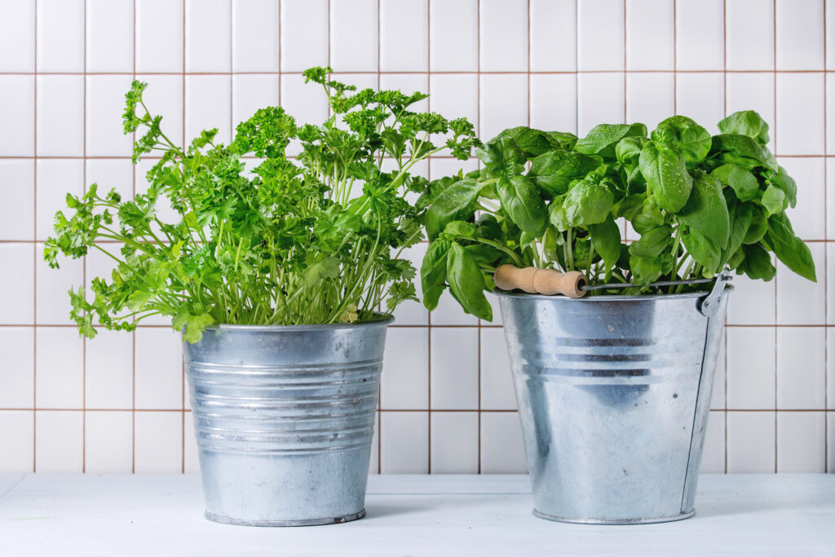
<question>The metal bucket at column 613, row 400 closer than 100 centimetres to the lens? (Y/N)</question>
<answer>Y.</answer>
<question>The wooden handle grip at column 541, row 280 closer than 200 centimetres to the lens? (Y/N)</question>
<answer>Y.</answer>
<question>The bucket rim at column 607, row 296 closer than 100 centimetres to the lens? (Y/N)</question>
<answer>Y.</answer>
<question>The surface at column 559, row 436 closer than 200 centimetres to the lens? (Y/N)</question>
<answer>Y.</answer>
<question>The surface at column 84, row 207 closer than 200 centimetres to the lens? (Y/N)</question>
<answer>Y.</answer>
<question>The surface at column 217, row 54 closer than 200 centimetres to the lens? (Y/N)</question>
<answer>Y.</answer>
